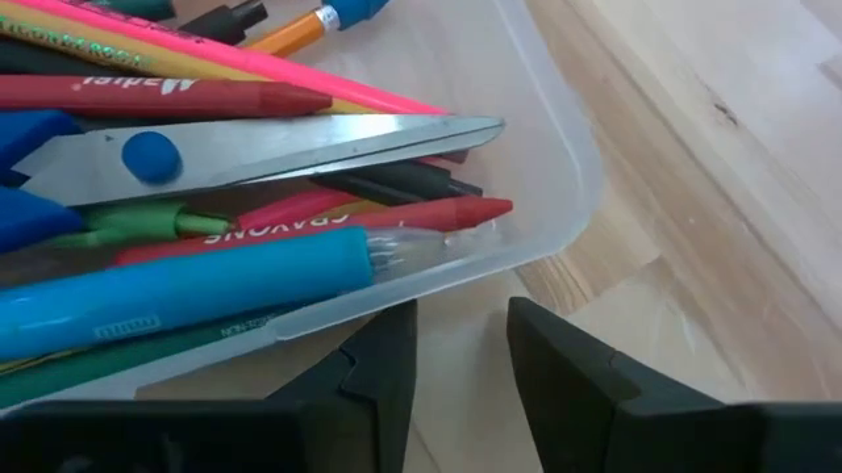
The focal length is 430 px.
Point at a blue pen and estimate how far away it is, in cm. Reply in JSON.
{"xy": [171, 293], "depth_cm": 7.8}
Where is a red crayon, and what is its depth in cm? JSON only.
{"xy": [138, 97], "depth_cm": 8.6}
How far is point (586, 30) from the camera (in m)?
0.141
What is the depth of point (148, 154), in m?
0.084
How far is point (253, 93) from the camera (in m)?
0.089
